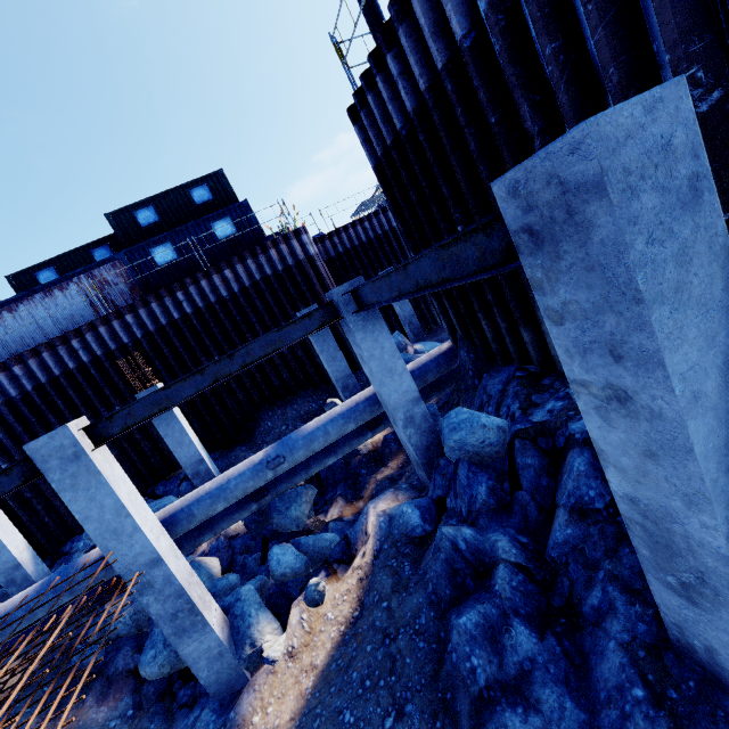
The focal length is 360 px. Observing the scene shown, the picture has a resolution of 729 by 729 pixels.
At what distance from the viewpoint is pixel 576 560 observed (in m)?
3.71

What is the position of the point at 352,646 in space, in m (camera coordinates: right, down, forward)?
(-0.16, 3.79, 4.91)

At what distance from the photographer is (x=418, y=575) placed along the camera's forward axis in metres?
5.01

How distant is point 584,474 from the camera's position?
13.0 ft

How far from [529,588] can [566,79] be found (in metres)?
5.38

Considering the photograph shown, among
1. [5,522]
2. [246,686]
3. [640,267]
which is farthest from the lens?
[5,522]

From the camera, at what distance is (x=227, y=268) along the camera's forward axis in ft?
48.3

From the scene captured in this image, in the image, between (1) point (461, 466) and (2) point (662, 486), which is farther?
(1) point (461, 466)

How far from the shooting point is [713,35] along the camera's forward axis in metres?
2.78

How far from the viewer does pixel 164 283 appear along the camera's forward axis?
53.5 ft

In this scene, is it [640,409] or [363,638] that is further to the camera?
[363,638]

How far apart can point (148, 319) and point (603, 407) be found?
15.5 meters

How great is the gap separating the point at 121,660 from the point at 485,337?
386 inches

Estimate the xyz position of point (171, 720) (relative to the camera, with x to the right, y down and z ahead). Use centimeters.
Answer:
(-339, 624, 639)

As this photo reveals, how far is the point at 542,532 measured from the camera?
15.2 ft

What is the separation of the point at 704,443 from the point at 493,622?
9.83 ft

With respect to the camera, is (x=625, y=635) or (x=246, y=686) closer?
(x=625, y=635)

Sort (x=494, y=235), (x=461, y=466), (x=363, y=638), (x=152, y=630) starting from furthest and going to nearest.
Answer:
(x=152, y=630) → (x=461, y=466) → (x=363, y=638) → (x=494, y=235)

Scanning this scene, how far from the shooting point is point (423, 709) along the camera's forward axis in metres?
3.65

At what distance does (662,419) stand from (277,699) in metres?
6.46

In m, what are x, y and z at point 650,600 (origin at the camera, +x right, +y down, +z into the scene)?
(2.36, 1.95, 3.00)

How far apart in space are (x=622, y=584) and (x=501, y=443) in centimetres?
234

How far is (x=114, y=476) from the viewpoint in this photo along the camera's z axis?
5680mm
